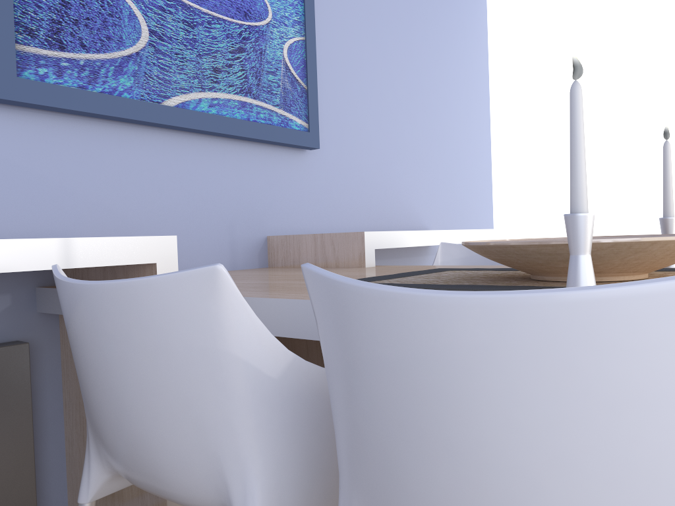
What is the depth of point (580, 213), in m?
0.81
